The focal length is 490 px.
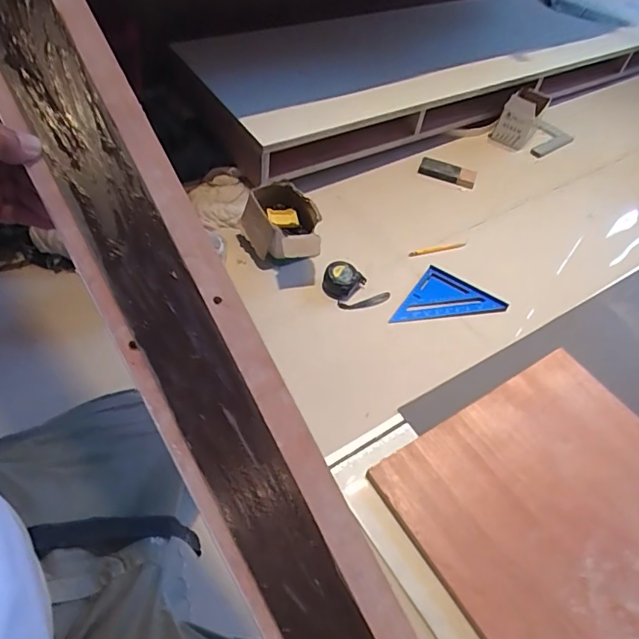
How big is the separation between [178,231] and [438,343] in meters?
0.66

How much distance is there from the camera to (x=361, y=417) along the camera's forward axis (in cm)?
84.0

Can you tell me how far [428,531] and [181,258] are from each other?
0.55m

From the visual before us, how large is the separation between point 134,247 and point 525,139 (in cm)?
118.2

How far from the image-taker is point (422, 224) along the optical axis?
1129 mm

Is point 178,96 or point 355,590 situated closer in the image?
point 355,590

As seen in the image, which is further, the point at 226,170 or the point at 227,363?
the point at 226,170

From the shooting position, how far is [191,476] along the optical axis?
373mm

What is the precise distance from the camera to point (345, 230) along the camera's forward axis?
1.10m

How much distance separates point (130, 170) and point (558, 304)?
0.86 metres

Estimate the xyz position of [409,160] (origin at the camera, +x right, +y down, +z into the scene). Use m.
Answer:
(0.233, -0.412, 1.269)

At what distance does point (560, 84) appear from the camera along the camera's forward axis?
1320 millimetres

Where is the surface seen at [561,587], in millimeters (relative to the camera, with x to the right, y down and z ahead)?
(333, 368, 675)

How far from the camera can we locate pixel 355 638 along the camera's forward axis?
0.38 metres

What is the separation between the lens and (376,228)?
3.651 ft

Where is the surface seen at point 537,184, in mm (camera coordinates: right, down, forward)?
(529, -327, 1192)

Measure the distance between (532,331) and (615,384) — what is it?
17.2cm

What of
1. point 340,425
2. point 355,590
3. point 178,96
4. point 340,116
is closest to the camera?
point 355,590

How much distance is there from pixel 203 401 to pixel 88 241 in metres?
0.15

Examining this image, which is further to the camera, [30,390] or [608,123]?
[608,123]

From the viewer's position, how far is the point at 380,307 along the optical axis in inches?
39.52

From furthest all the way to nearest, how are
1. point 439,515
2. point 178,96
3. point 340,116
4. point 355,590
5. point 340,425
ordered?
1. point 178,96
2. point 340,116
3. point 340,425
4. point 439,515
5. point 355,590

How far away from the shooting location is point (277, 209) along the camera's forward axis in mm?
1056
